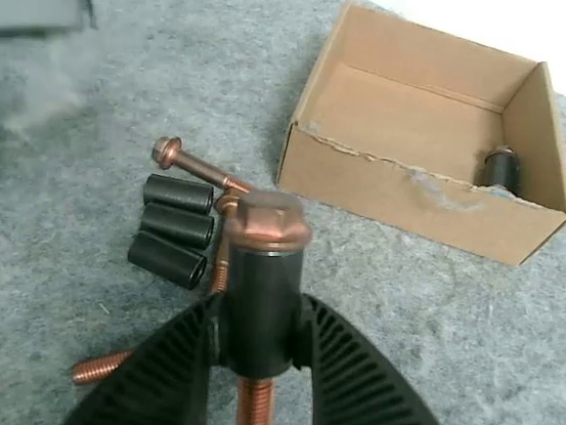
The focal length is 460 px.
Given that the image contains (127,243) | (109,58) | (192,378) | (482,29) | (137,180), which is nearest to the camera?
(192,378)

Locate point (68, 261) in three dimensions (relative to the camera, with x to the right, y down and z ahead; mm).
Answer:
(-104, 24, 224)

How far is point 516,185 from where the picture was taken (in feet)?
0.96

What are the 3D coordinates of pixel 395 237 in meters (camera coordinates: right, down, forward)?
(0.066, 0.015, 0.272)

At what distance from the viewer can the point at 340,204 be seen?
0.27 metres

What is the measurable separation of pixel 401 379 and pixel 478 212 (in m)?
0.18

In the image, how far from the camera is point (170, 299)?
0.726ft

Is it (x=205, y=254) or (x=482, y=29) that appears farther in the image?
(x=482, y=29)

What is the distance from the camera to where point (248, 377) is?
120 mm

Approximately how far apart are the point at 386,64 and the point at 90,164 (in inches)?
8.96

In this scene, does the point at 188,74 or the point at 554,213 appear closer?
the point at 554,213

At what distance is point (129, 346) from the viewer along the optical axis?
204 mm

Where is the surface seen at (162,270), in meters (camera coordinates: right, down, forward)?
(-0.057, 0.028, 0.219)

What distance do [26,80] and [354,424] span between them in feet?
1.00

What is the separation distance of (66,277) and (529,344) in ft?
0.77

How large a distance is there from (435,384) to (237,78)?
0.24 m

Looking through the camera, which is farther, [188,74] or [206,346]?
[188,74]

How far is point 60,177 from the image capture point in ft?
0.84

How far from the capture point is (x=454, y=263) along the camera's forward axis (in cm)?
26.7

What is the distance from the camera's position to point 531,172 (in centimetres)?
29.1

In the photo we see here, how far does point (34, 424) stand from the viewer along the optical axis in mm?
179

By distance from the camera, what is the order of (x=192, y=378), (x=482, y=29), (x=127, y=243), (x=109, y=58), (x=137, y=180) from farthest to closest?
(x=482, y=29), (x=109, y=58), (x=137, y=180), (x=127, y=243), (x=192, y=378)

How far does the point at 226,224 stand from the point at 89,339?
0.13 meters
